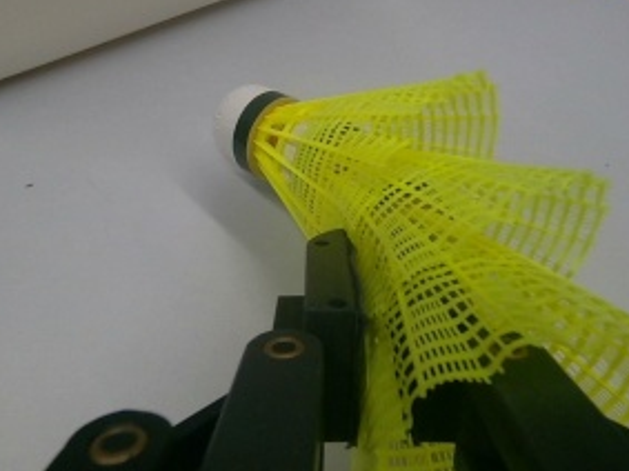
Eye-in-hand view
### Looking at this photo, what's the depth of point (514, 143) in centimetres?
18.6 centimeters.

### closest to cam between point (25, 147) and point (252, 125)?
Point (252, 125).

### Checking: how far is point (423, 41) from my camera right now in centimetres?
22.6 centimeters.

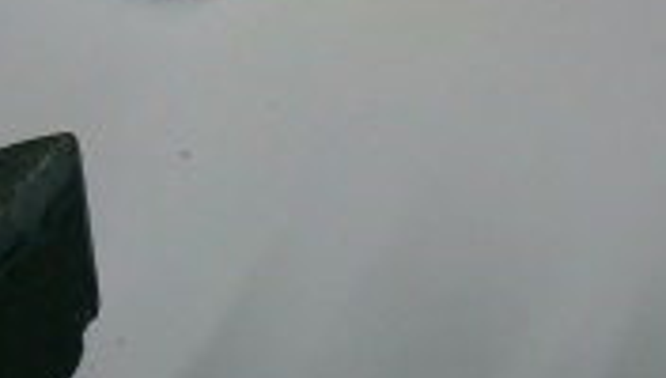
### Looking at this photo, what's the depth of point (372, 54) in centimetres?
22.2 centimeters.

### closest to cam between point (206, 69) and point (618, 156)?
Point (618, 156).

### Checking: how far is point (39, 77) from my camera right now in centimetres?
25.8 centimeters.

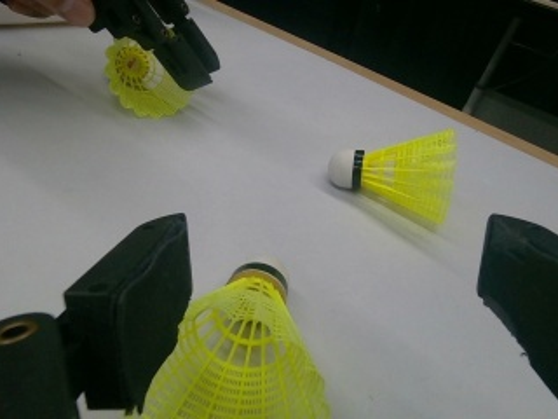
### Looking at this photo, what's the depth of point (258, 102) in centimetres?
34.7 centimeters.

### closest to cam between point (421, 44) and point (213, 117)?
Point (213, 117).

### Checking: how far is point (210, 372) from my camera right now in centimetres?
14.6 centimeters.

